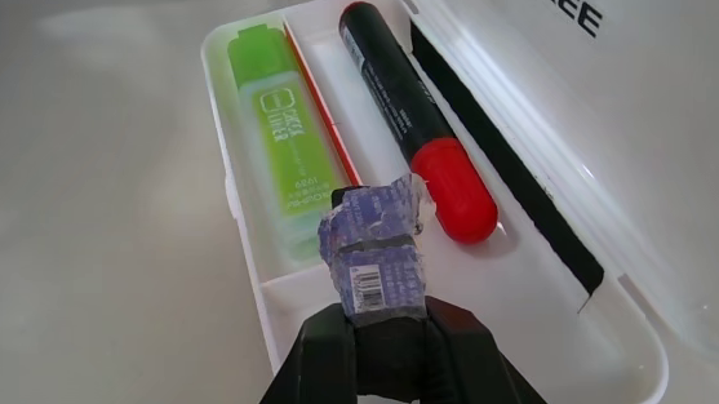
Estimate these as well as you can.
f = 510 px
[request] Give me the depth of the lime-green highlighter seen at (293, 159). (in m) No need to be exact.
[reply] 0.16 metres
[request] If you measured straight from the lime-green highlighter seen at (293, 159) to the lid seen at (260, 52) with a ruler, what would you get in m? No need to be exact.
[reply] 0.06 metres
